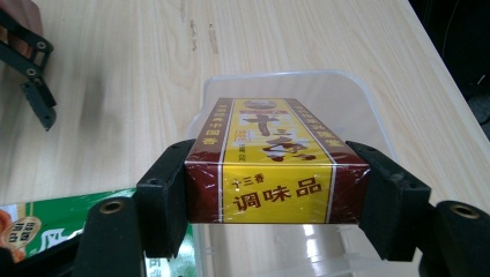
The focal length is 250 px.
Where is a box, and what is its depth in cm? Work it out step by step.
Position in the image: (276, 172)
Edges: (186, 159), (364, 161)
Apparent span = sqrt((364 - 186)**2 + (161 - 159)**2) = 178 px
Physical span ~ 5.7 cm
Depth = focal length * physical span / apparent span = 250 * 5.7 / 178 = 8.0 cm
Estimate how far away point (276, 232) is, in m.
0.235
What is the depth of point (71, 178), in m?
0.232
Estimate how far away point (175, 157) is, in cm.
8.3
